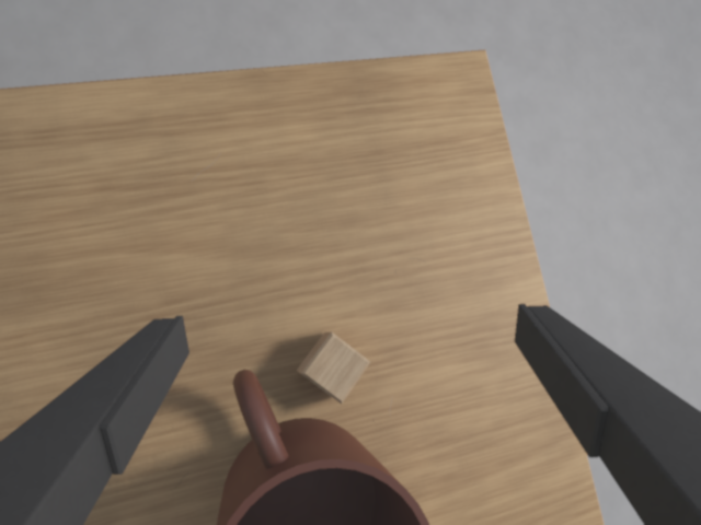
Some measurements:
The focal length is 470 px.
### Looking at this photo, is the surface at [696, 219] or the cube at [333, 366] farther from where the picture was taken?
the surface at [696, 219]

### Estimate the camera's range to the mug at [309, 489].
24.9 cm

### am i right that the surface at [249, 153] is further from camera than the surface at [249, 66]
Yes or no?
no

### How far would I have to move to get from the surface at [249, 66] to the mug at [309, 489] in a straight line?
90.2 cm

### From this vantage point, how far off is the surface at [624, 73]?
115.3 cm

